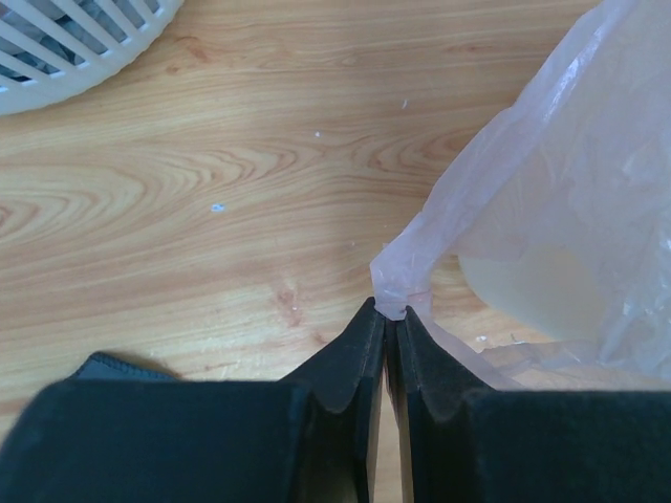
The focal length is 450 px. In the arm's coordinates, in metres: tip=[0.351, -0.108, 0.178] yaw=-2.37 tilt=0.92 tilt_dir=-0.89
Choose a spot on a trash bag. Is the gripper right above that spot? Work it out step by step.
Trash bag: at (636, 182)
Spot straight below the gripper: (364, 292)
Error right in the image ≈ 0.158 m
Error up in the image ≈ 0.069 m
Image right, in the arm's axes = (cos(yaw), sin(yaw)) = (cos(-2.37), sin(-2.37)) = (-0.717, -0.697)
Image up, in the arm's axes = (-sin(yaw), cos(yaw)) = (0.697, -0.717)
Move = error right * image right + error up * image up = 0.158 * (-0.717, -0.697) + 0.069 * (0.697, -0.717) = (-0.065, -0.160) m
Goal = tip + move = (0.351, -0.108) + (-0.065, -0.160) = (0.286, -0.268) m
Length of the move = sqrt((-0.065)^2 + (-0.160)^2) = 0.173 m
Lined up (within 0.02 m)? 0.173 >= 0.02, so no
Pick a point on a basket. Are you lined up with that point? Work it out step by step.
Basket: at (28, 51)
Spot straight below the gripper: (364, 292)
Error right in the image ≈ -0.157 m
Error up in the image ≈ 0.110 m
Image right, in the arm's axes = (cos(yaw), sin(yaw)) = (cos(-2.37), sin(-2.37)) = (-0.717, -0.697)
Image up, in the arm's axes = (-sin(yaw), cos(yaw)) = (0.697, -0.717)
Move = error right * image right + error up * image up = -0.157 * (-0.717, -0.697) + 0.110 * (0.697, -0.717) = (0.189, 0.031) m
Goal = tip + move = (0.351, -0.108) + (0.189, 0.031) = (0.540, -0.077) m
Length of the move = sqrt(0.189^2 + 0.031^2) = 0.192 m
Lined up (within 0.02 m)? 0.192 >= 0.02, so no
